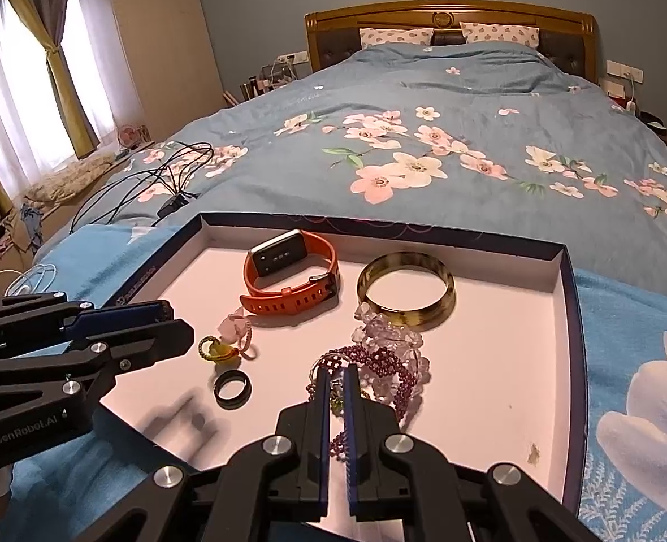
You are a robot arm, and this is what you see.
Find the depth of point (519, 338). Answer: roughly 176mm
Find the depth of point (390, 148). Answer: roughly 538mm
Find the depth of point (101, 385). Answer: roughly 105mm
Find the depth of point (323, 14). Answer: roughly 1838mm
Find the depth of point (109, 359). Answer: roughly 115mm
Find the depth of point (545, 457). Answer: roughly 121mm
